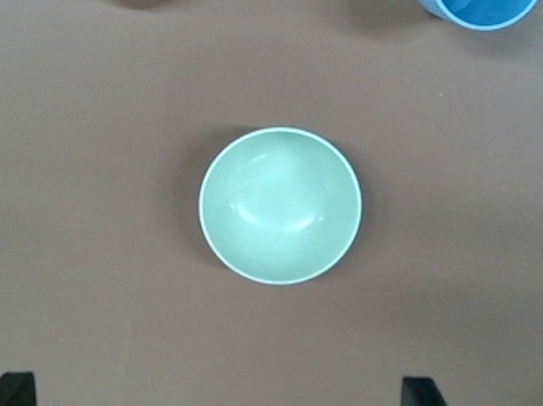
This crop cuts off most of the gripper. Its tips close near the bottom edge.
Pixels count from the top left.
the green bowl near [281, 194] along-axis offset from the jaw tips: 16 inches.
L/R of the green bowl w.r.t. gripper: Right.
